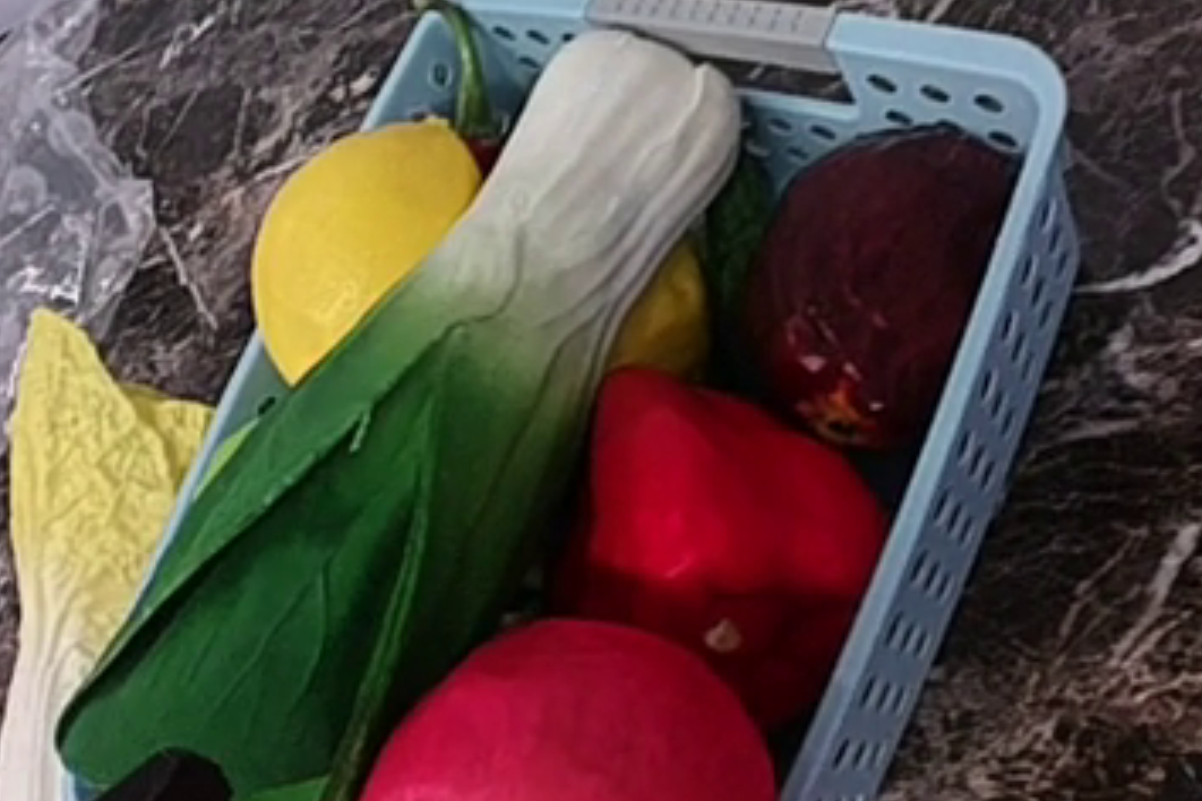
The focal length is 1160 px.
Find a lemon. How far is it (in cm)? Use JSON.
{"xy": [354, 222], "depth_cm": 29.4}
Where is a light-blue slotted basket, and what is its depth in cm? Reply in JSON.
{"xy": [989, 86], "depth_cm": 26.6}
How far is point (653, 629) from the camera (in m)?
0.220
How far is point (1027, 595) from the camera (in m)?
0.284
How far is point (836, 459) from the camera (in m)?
0.251
